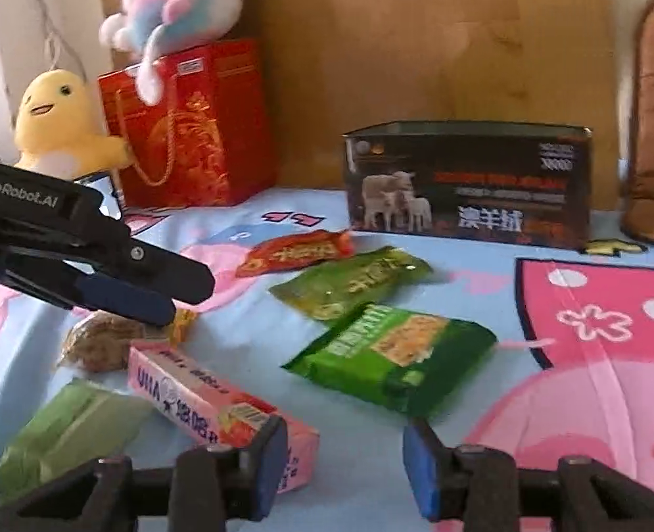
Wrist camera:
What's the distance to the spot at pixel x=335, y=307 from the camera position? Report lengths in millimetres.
The camera is 284 millimetres from the spot at pixel x=335, y=307.
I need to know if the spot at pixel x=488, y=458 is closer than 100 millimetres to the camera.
yes
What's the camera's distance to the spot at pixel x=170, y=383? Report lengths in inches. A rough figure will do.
The depth is 8 inches.
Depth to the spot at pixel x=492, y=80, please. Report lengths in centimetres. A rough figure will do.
Around 46 centimetres.
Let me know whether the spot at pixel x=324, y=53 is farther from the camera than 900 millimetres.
no
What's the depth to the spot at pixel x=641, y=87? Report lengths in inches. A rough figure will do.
Roughly 15 inches.
